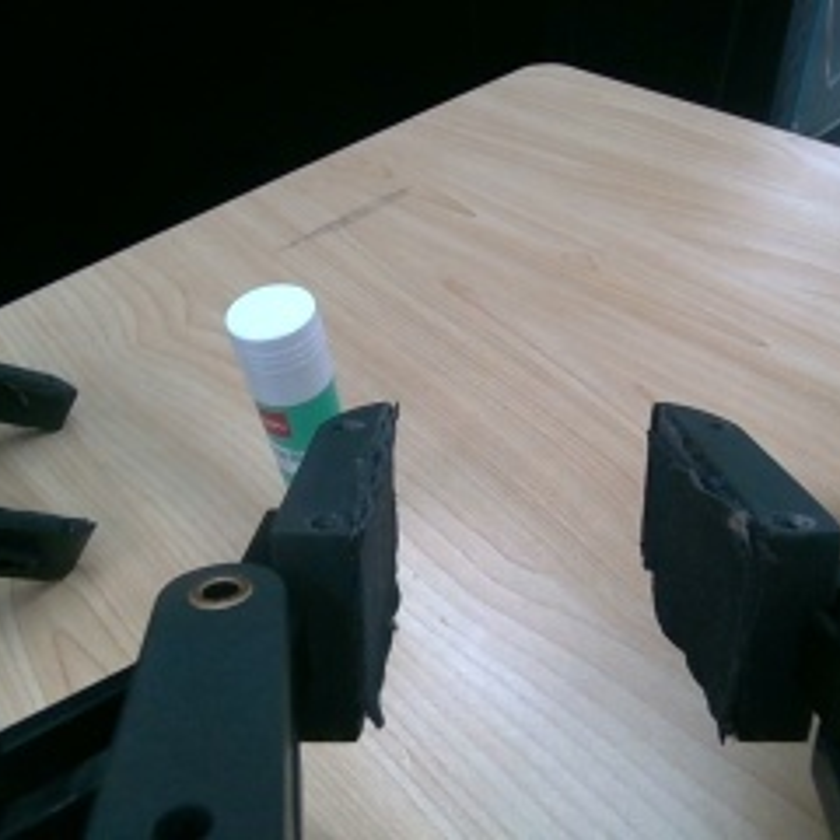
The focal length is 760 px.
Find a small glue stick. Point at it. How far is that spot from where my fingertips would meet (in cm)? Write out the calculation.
Where the fingertips would meet: pixel (520, 463), depth ≈ 11.2 cm
Small glue stick: pixel (274, 323), depth ≈ 20.7 cm
Ahead = object depth − fingertip depth = 20.7 − 11.2 = 9.5 cm
Right of the fingertips ≈ -5.9 cm
Down from the fingertips ≈ -3.3 cm
Straight-line distance = √(ahead² + right² + down²) = √(9.5² + (-5.9)² + (-3.3)²) = 11.7 cm
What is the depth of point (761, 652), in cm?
7.5
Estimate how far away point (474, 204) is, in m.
0.431
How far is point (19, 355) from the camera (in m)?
0.368
